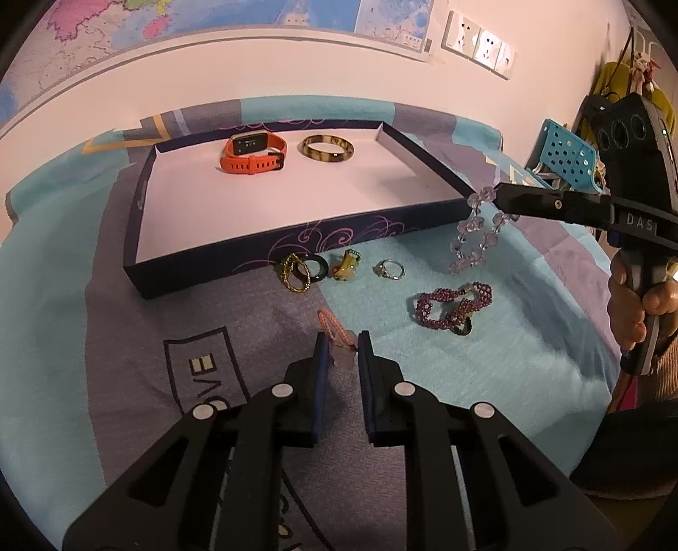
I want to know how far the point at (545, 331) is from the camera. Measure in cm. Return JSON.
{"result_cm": 17.0}
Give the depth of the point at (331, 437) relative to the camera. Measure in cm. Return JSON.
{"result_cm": 10.9}
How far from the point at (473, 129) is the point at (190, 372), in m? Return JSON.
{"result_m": 0.650}
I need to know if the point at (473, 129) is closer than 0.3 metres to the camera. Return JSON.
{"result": false}
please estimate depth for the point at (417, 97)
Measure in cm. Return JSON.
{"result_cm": 38.9}
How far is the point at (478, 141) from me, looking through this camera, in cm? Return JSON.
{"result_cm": 50.0}
